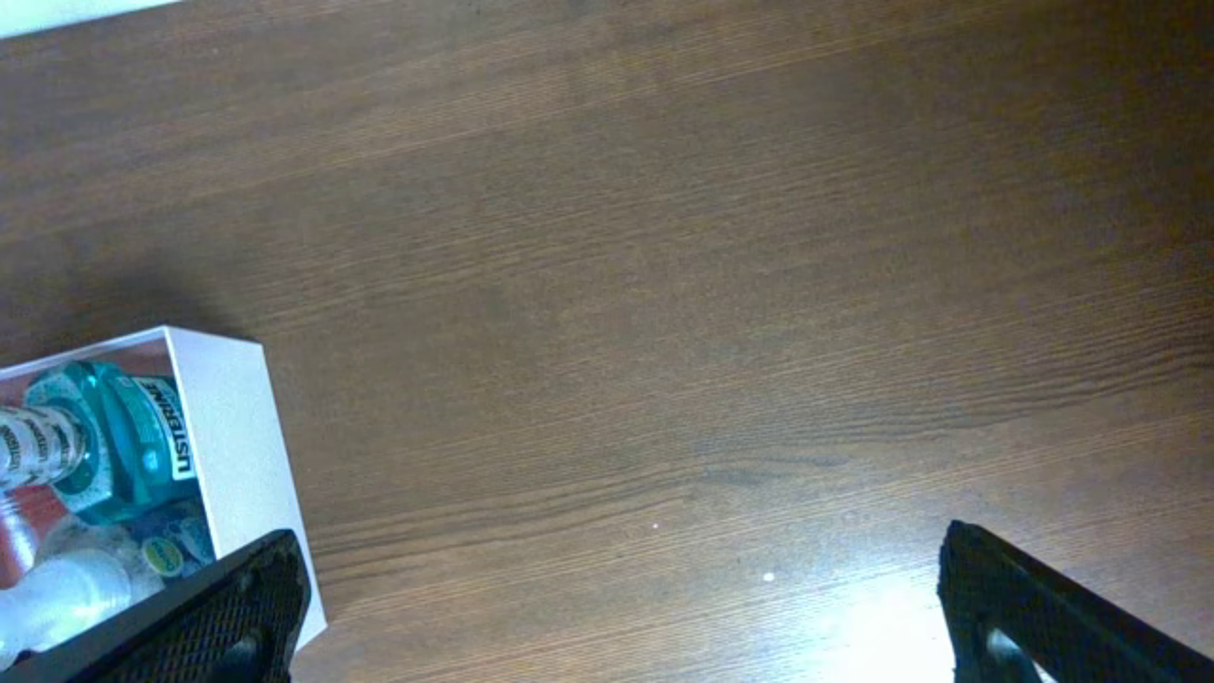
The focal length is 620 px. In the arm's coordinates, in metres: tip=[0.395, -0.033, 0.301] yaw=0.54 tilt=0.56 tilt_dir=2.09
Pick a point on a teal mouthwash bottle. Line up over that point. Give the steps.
Teal mouthwash bottle: pixel (95, 439)
Spot straight below the gripper: (598, 455)
Offset right in the picture ≈ -0.229 m
Offset up in the picture ≈ 0.013 m
Picture right, in the arm's axes = (cos(yaw), sin(yaw)) = (cos(0.54), sin(0.54)) = (0.858, 0.514)
Picture up, in the arm's axes = (-sin(yaw), cos(yaw)) = (-0.514, 0.858)
Move = offset right × picture right + offset up × picture up = -0.229 × (0.858, 0.514) + 0.013 × (-0.514, 0.858) = (-0.203, -0.107) m
Goal = tip + move = (0.395, -0.033) + (-0.203, -0.107) = (0.192, -0.140) m
Length of the move = √((-0.203)² + (-0.107)²) = 0.229 m
Lined up to begin with (within 0.02 m)? 0.229 ≥ 0.02, so no
